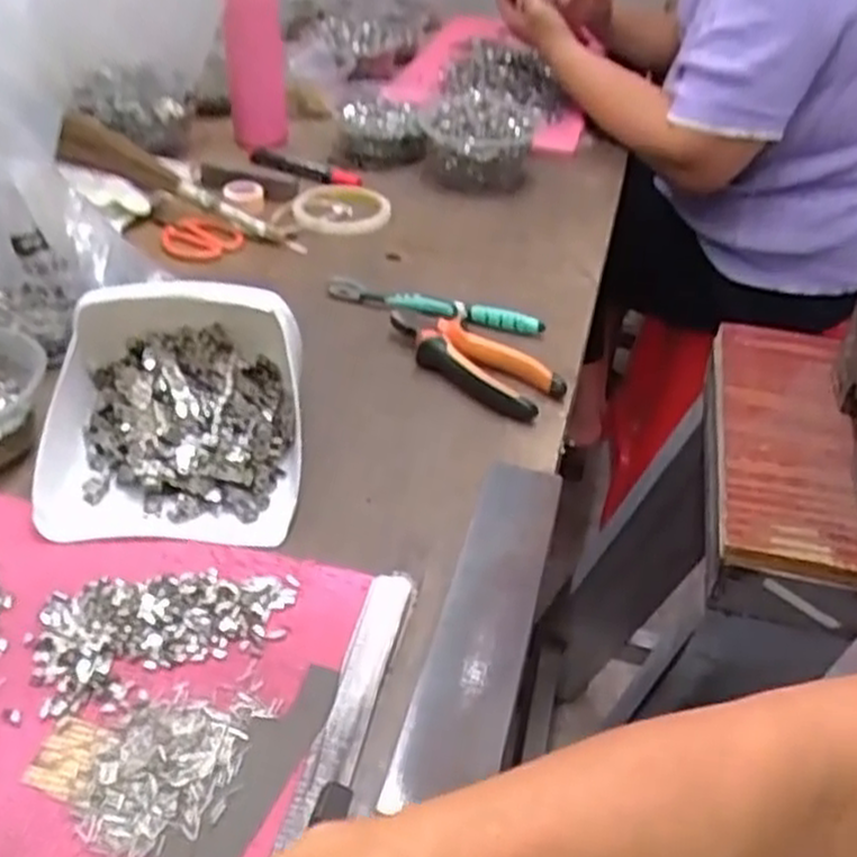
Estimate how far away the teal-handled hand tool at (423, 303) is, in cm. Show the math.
Opposite edges: (327, 286), (544, 327)
Actual size parallel to the image plane ≈ 18.5 cm
Size in pixels = sqrt((544 - 327)^2 + (327 - 286)^2) = 221 px
Focal length ≈ 860 px
Depth = focal length * actual size / size in pixels = 860 * 18.5 / 221 = 72.0 cm
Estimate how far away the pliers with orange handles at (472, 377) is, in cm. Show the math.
Opposite edges: (390, 312), (562, 398)
Actual size parallel to the image plane ≈ 14.6 cm
Size in pixels = sqrt((562 - 390)^2 + (398 - 312)^2) = 192 px
Depth = focal length * actual size / size in pixels = 860 * 14.6 / 192 = 65.4 cm
